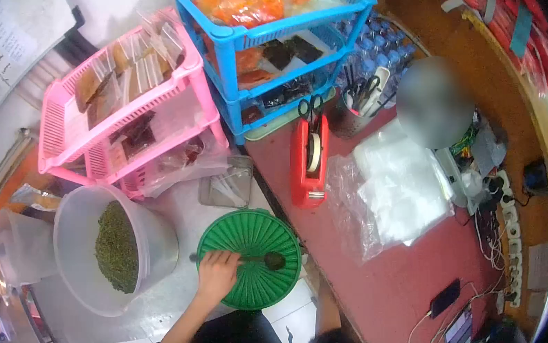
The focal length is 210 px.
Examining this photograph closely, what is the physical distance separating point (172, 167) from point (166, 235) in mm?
191

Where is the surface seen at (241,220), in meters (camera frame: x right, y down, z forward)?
(-0.077, 0.117, 0.495)

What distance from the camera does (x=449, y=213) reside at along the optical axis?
474 mm

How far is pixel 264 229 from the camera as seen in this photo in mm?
491

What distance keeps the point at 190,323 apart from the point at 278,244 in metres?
0.269

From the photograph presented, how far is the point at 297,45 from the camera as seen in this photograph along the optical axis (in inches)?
16.45

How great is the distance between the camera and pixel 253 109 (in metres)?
0.510

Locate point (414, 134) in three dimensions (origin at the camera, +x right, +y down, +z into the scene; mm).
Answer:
(425, -106, 532)

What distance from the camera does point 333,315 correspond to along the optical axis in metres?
0.426

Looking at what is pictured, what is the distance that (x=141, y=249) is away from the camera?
0.259m

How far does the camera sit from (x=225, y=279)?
1.170 ft

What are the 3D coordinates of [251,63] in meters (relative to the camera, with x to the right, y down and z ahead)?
(-0.042, -0.217, 0.390)

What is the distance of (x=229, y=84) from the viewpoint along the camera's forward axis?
291 millimetres

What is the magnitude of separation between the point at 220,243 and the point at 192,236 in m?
0.074

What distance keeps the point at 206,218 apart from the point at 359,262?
0.390 meters

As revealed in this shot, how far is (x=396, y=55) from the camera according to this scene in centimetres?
49.3
